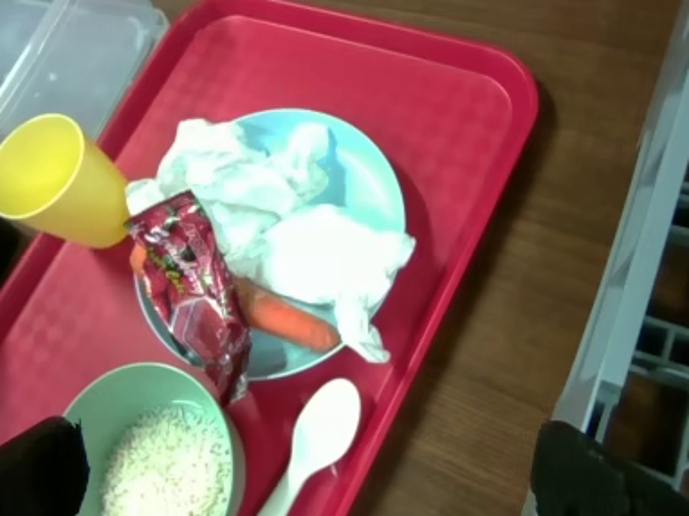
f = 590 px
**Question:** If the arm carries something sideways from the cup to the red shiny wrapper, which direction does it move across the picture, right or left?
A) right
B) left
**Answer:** A) right

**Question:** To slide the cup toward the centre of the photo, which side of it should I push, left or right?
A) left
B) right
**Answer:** A) left

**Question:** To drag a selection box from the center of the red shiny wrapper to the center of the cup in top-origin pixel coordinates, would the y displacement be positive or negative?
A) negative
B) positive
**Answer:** A) negative

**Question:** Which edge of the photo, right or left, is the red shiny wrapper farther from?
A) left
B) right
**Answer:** B) right

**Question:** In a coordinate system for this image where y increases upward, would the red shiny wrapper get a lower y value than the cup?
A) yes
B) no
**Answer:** A) yes

